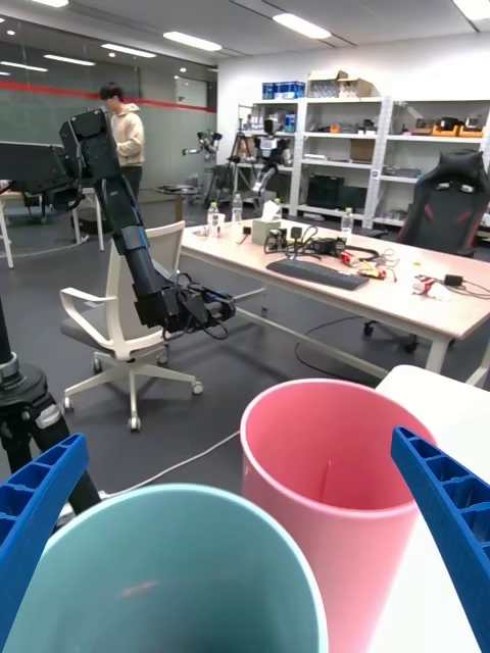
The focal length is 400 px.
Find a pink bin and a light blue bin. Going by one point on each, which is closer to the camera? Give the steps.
Pink bin: pixel (329, 467), depth ~ 43.0 cm
Light blue bin: pixel (158, 567), depth ~ 27.9 cm
Compare the depths: 27.9 < 43.0
Closer to the camera: light blue bin
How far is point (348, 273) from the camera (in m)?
1.785
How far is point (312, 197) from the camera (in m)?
7.203
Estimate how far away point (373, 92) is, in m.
6.271
